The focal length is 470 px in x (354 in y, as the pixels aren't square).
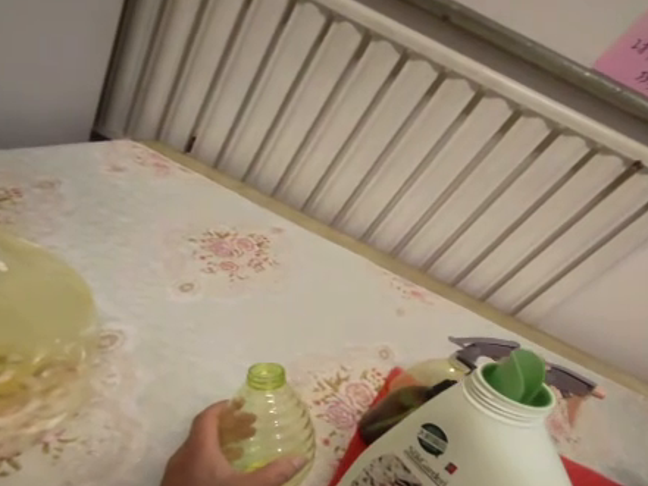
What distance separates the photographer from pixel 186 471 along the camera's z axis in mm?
309

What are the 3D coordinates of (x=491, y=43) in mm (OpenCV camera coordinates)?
(293, -452, 846)

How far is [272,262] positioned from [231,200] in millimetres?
257

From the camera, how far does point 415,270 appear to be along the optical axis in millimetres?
1035

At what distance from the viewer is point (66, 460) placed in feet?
1.278

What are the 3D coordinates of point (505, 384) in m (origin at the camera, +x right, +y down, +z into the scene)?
(0.118, 0.122, 0.286)

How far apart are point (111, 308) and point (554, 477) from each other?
1.655 feet

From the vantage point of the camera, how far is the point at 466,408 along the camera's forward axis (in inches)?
11.45

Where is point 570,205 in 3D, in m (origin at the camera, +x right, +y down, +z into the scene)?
(0.488, -0.095, 0.906)

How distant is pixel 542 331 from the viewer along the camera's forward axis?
1.051 m

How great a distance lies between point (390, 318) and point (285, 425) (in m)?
0.489

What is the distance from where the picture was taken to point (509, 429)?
0.276 m

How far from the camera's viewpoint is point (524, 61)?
0.833 metres

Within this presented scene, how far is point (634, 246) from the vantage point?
89.6 cm

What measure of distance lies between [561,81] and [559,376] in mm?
671

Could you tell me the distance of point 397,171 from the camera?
101.4cm

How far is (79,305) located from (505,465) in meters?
0.411
